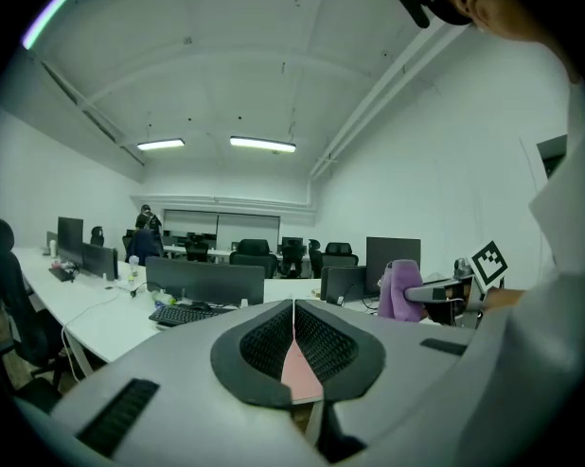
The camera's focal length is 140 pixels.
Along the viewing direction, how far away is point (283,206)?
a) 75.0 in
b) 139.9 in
b) 139.9 in
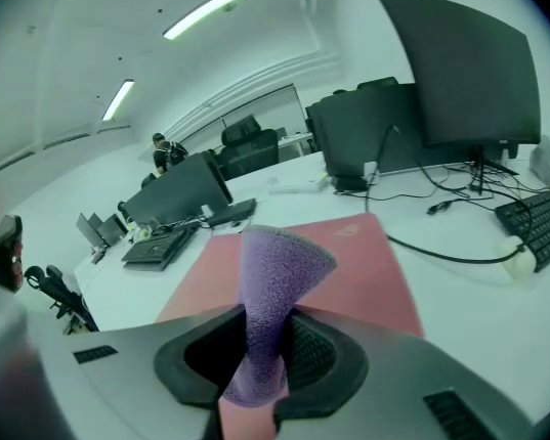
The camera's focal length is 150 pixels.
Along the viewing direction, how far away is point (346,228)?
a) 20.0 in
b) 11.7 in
b) 11.7 in
